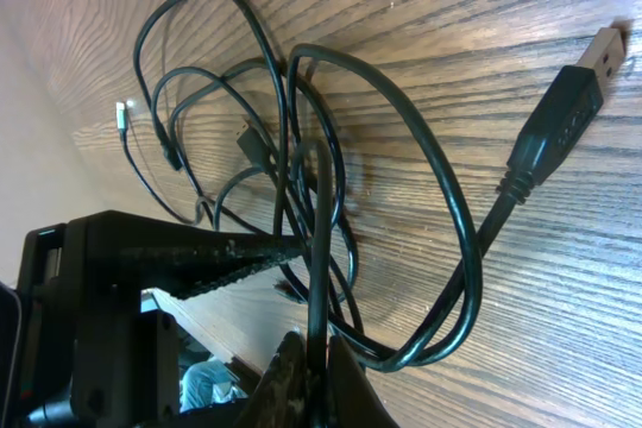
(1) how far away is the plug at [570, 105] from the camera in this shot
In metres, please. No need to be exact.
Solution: 0.09 metres
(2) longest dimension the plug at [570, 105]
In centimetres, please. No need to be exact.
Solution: 5 centimetres
